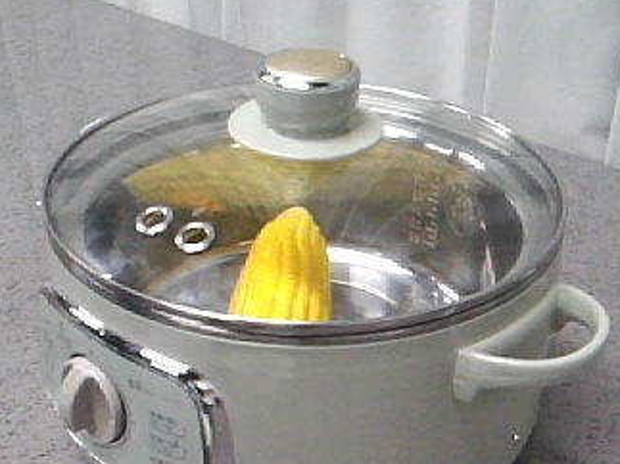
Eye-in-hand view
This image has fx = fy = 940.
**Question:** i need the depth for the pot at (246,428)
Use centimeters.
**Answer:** 36.8 centimeters

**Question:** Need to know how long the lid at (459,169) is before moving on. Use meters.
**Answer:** 0.231 meters

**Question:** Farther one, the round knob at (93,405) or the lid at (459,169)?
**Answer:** The lid

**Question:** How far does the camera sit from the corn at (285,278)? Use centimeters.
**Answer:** 45.8 centimeters

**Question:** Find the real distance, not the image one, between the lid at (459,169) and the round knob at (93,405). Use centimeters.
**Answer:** 22.4 centimeters

